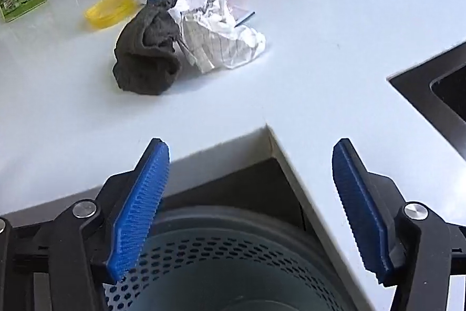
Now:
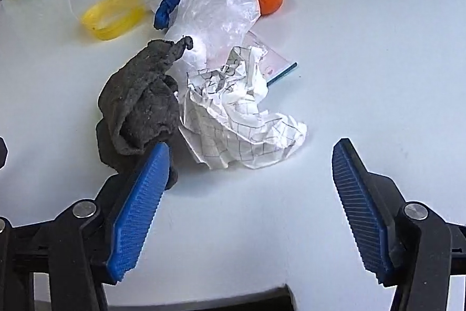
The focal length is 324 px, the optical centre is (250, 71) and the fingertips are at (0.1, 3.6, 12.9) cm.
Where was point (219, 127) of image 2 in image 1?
[206, 31]
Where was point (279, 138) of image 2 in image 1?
[247, 38]
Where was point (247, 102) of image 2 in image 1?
[222, 24]
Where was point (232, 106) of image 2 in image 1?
[213, 22]
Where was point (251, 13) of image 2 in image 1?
out of view
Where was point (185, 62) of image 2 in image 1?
[177, 10]
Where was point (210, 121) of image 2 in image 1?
[199, 31]
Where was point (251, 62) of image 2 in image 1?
[222, 0]
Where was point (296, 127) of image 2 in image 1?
[257, 35]
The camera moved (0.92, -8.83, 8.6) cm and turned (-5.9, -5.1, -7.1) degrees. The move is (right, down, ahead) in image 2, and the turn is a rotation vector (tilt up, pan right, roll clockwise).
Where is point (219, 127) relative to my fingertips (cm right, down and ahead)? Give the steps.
Same point in image 1: (206, 31)
Lens distortion: small
With the camera's turn undone = (206, 31) rotated by (5.9, 5.1, 7.1) degrees = (242, -6)
Disparity in y = -6 − 127 = -133 px
Pixels from centre = -6 − 71 = -77 px
Depth = (focal length × move down − pixels from centre × move ahead) ÷ disparity = (324 × (-8.83) − (-77) × 8.6) ÷ (-133) = (-2860.92 − (-662.2)) ÷ (-133) = -2198.72 ÷ (-133) = 16.5 cm
Right of the camera = (x − centre x) × depth ÷ focal length = (219 − 250) × 16.5 ÷ 324 = -1.6 cm
Down from the camera = (y − centre y) × depth ÷ focal length = (127 − 71) × 16.5 ÷ 324 = 2.9 cm
From the fingertips = (right, down, depth) − fingertips = (-1.6, 2.9, 16.5) − (0.1, 3.6, 12.9) = (-1.7, -0.7, 3.6) cm
Between the fingers? no
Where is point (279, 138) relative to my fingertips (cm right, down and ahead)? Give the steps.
Same point in image 1: (247, 38)
Lens distortion: small
With the camera's turn undone = (247, 38) rotated by (5.9, 5.1, 7.1) degrees = (282, 5)
Disparity in y = 5 − 138 = -133 px
Pixels from centre = 5 − 71 = -66 px
Depth = (focal length × move down − pixels from centre × move ahead) ÷ disparity = (324 × (-8.83) − (-66) × 8.6) ÷ (-133) = (-2860.92 − (-567.6)) ÷ (-133) = -2293.32 ÷ (-133) = 17.2 cm
Right of the camera = (x − centre x) × depth ÷ focal length = (279 − 250) × 17.2 ÷ 324 = 1.5 cm
Down from the camera = (y − centre y) × depth ÷ focal length = (138 − 71) × 17.2 ÷ 324 = 3.6 cm
From the fingertips = (right, down, depth) − fingertips = (1.5, 3.6, 17.2) − (0.1, 3.6, 12.9) = (1.4, 0.0, 4.3) cm
Between the fingers? no
